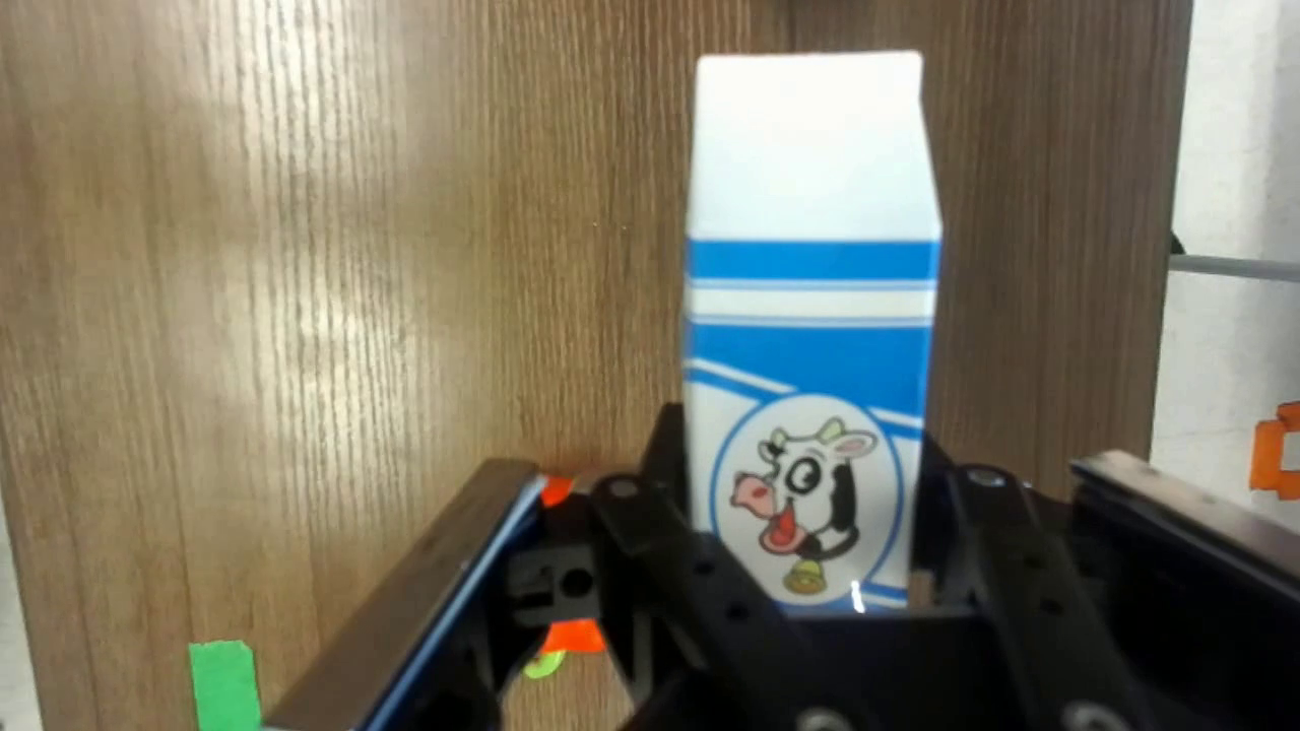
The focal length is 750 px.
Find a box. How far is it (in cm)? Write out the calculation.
Pixel: (815, 231)
Edges: (686, 324), (930, 335)
Span in pixels = sqrt((930 - 686)^2 + (335 - 324)^2) = 244 px
Real span: about 4.0 cm
Depth = focal length * real span / span in pixels = 750 * 4.0 / 244 = 12.3 cm
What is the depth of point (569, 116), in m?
0.269
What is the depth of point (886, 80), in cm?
12.8
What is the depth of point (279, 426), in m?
0.277
